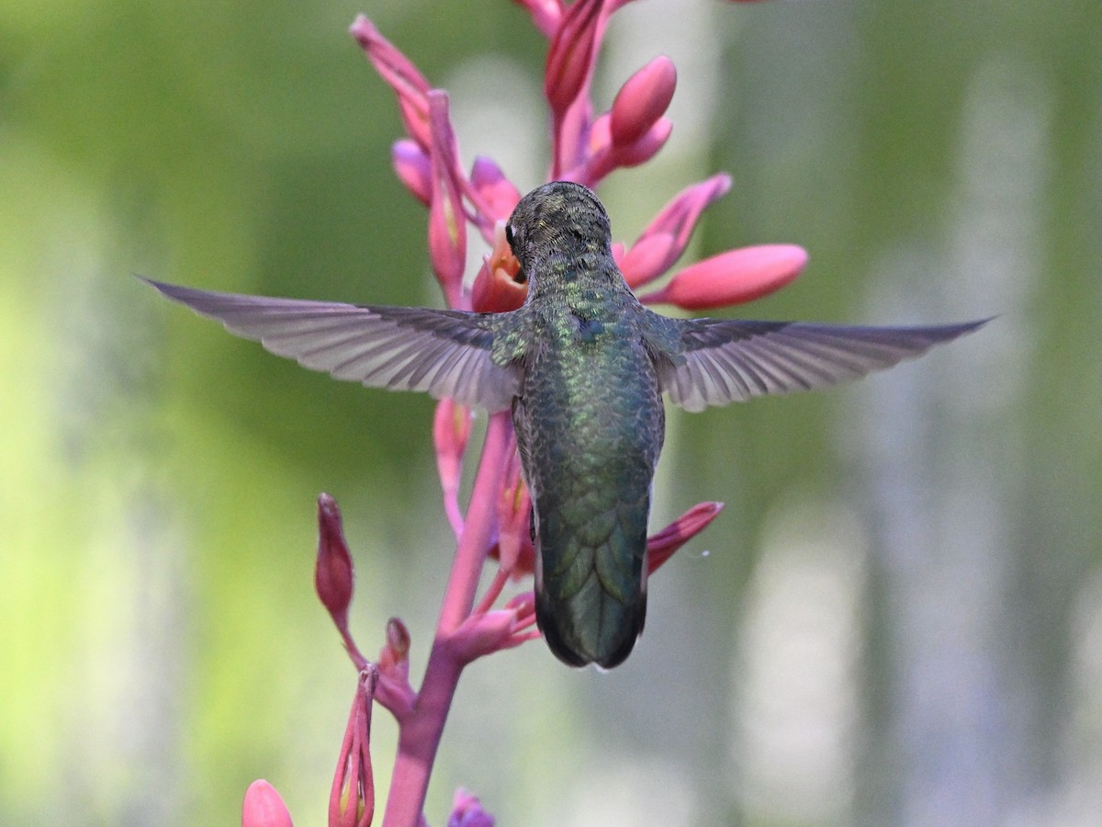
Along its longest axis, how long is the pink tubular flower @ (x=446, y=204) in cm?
2.9 centimeters
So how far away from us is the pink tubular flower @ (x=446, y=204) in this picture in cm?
23.5 centimeters
